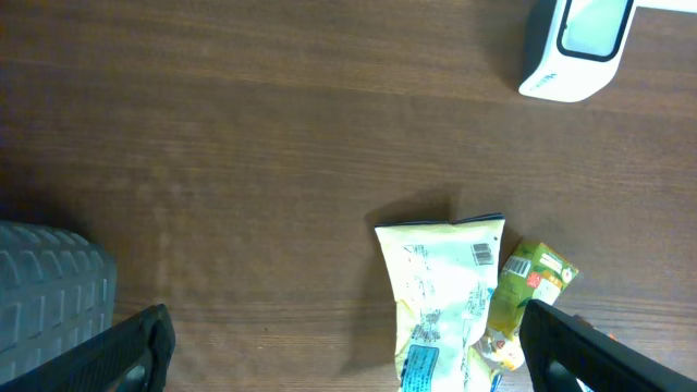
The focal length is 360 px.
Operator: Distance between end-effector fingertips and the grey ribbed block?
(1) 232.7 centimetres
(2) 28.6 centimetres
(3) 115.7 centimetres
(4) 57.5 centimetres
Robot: 2
